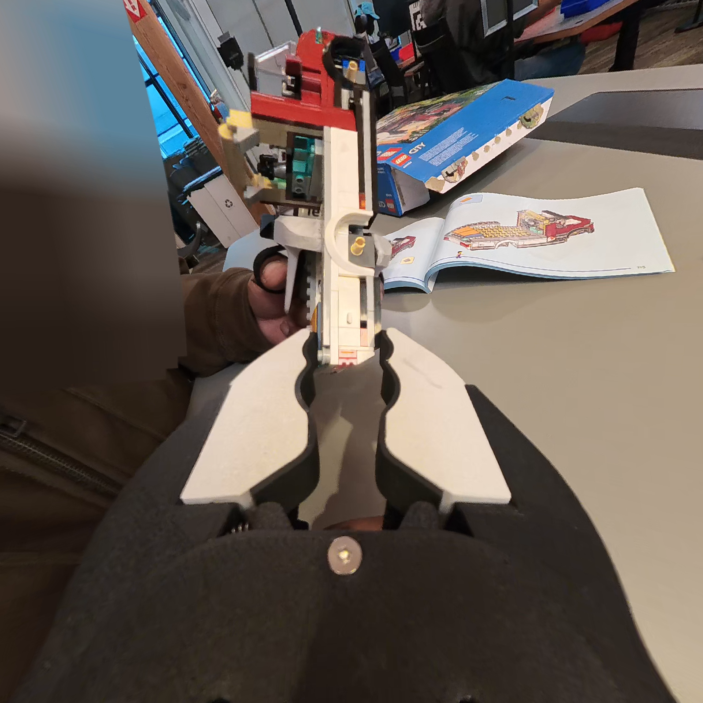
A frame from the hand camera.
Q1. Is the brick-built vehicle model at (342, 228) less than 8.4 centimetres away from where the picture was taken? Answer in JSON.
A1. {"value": false}

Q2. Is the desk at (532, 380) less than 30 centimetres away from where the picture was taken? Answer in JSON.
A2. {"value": true}

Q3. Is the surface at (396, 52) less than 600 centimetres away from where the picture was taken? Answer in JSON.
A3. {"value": true}

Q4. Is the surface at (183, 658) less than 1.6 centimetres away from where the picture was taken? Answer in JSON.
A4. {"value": false}

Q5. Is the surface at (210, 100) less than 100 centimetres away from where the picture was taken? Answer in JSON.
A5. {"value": false}

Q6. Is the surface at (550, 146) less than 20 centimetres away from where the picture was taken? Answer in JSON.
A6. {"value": false}

